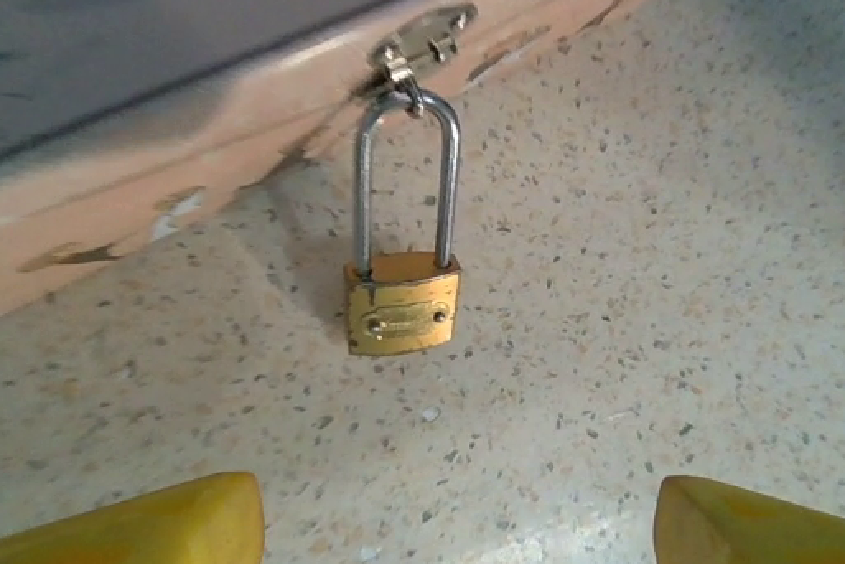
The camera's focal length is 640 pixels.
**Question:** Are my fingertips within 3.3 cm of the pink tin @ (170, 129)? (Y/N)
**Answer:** N

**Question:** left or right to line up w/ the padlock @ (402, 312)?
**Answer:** left

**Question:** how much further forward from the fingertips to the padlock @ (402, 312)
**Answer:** roughly 7.5 cm

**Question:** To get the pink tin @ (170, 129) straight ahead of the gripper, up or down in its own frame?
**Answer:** up

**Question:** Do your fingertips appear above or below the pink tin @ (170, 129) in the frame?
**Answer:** below

